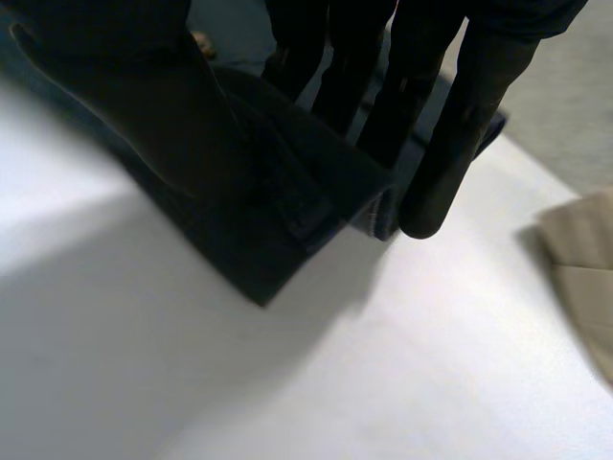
Prompt: Give me the depth of the beige cloth at <584, 278>. [inches] Roughly is fine. Just the number.
Response: 9

Prompt: Would the spot at pixel <410, 305> be farther from the viewpoint than the spot at pixel <563, 326>? True or false?
Response: False

Prompt: Roughly how much farther back than the spot at pixel <329, 338> is the spot at pixel <369, 298>? [inches] Roughly is fine. Just the number.
Response: 1

Prompt: Check whether the distance from the camera to the spot at pixel <401, 433> exceeds 2.8 in. True or false?
Response: True

